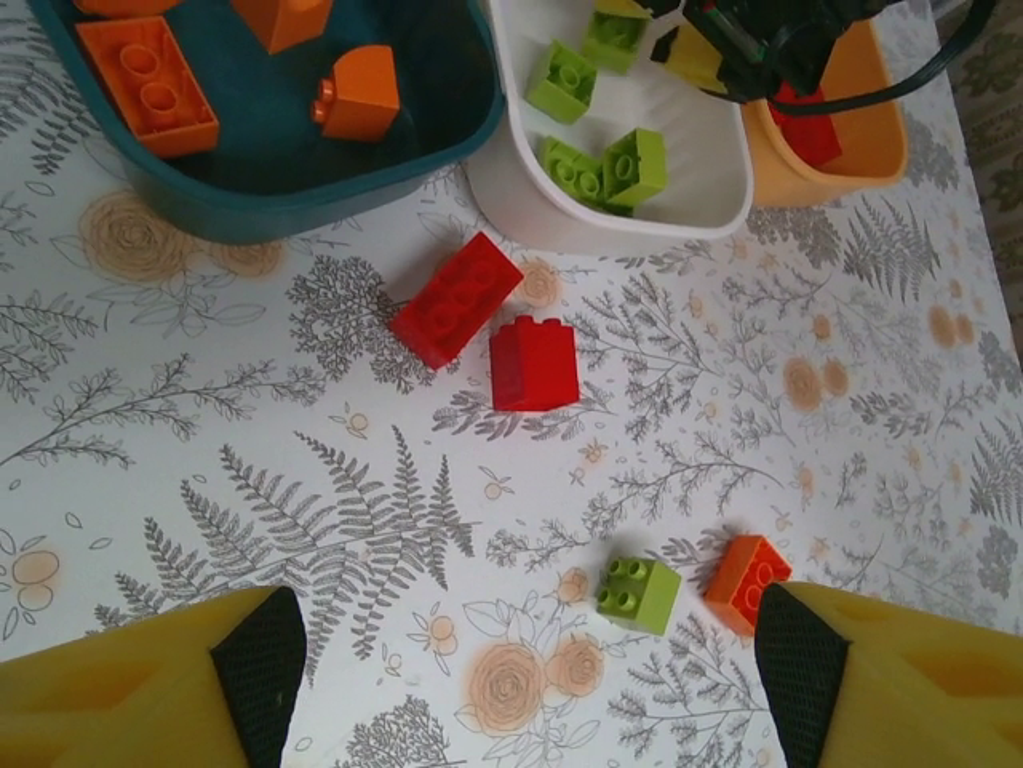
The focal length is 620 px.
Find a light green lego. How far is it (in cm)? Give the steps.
Position in the image: (563, 80)
Edges: (545, 111), (583, 56)
Size in pixels = sqrt((583 - 545)^2 + (111 - 56)^2) = 67 px
Actual size: about 3.8 cm
Depth = focal length * actual size / size in pixels = 620 * 3.8 / 67 = 35.2 cm
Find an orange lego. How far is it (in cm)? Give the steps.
Position in the image: (357, 108)
Edges: (318, 93), (397, 93)
Size in pixels = 397 - 318 = 79 px
Actual size: about 3.4 cm
Depth = focal length * actual size / size in pixels = 620 * 3.4 / 79 = 26.7 cm
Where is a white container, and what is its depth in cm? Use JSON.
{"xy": [705, 200], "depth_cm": 36.8}
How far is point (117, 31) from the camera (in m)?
0.237
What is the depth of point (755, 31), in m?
0.273
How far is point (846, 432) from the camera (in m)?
0.453
